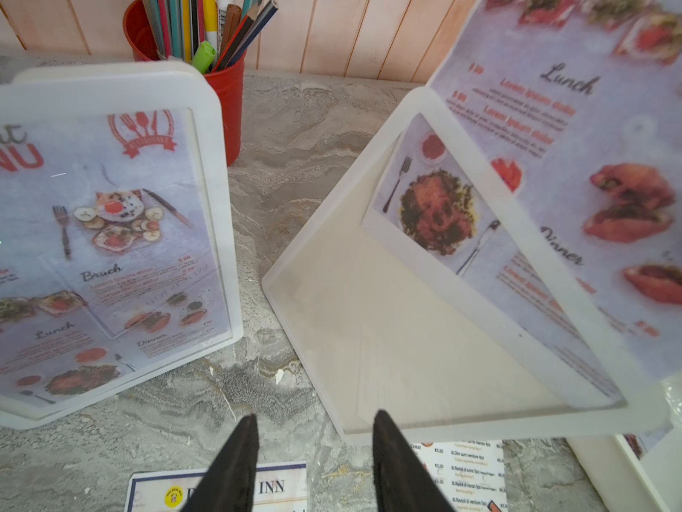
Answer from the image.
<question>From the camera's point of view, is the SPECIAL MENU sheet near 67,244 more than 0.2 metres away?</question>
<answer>No</answer>
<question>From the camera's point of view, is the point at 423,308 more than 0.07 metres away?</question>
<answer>Yes</answer>
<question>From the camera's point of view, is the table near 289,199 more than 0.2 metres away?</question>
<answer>Yes</answer>
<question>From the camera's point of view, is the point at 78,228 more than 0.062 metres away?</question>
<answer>Yes</answer>
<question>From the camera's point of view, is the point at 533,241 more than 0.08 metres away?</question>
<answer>Yes</answer>
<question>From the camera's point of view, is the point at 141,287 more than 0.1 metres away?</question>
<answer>Yes</answer>
